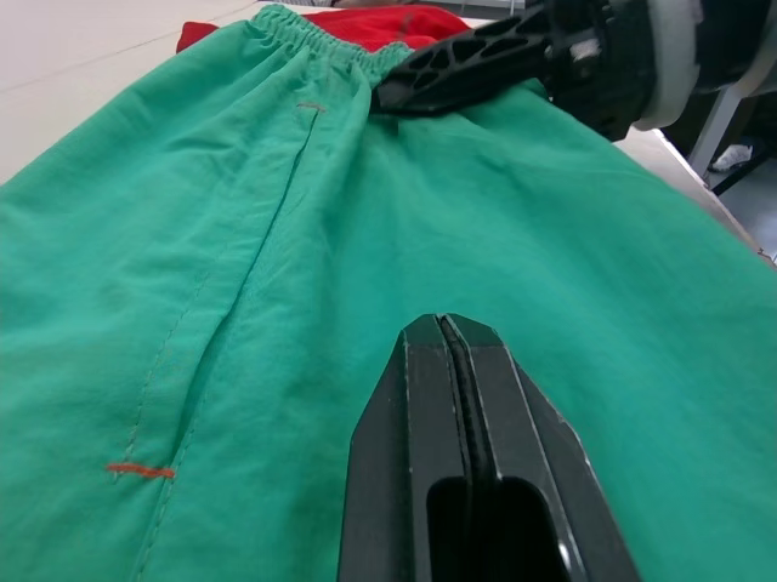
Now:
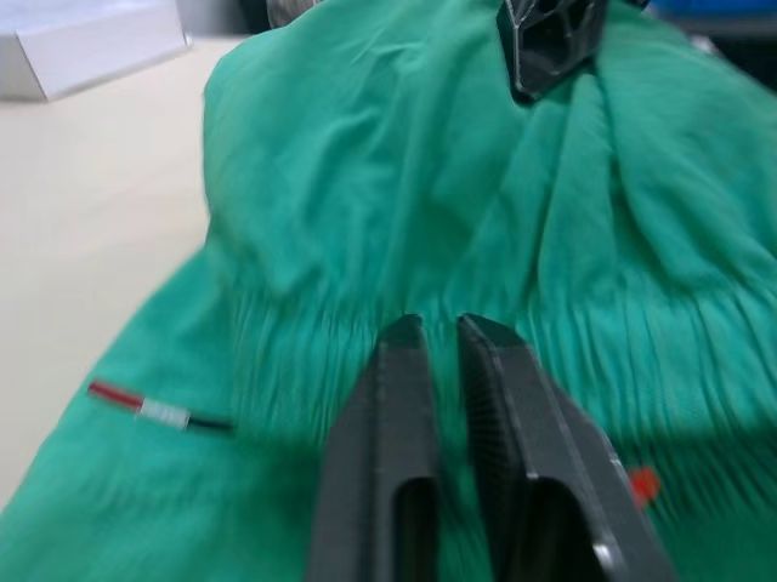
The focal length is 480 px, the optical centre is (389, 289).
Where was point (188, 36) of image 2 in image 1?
out of view
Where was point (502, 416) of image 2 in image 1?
on the gripper
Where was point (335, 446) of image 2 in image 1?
on the gripper
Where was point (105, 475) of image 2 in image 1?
out of view
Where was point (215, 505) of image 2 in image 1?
out of view
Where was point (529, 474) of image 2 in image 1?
on the gripper
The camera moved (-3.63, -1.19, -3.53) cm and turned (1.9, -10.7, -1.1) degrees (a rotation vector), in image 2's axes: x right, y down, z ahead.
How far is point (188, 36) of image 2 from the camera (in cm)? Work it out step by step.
Same point in image 1: out of view, so can't triangulate
Depth ≈ 62.0 cm
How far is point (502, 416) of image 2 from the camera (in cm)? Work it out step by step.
Same point in image 1: it moves with the camera, so can't triangulate
Depth ≈ 6.5 cm
